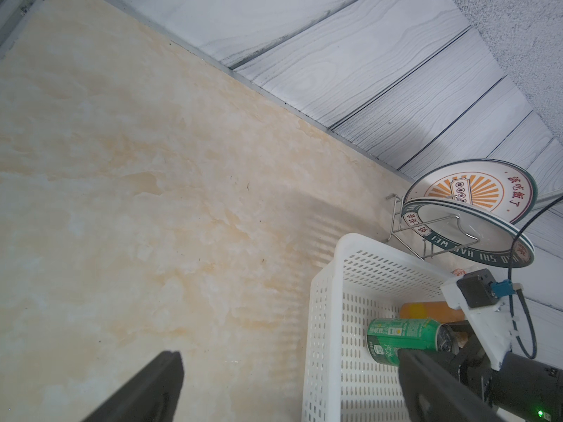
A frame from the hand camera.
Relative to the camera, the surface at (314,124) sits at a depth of 48.9 centimeters.
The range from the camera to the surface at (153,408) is 7.3 centimeters.
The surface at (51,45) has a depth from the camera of 28.1 centimeters.
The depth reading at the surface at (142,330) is 23.9 centimeters.
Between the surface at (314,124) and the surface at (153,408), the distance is 48.4 centimeters.
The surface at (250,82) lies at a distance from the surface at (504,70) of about 42.8 centimeters.
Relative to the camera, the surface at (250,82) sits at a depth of 43.8 centimeters.
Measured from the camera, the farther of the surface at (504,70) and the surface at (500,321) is the surface at (504,70).
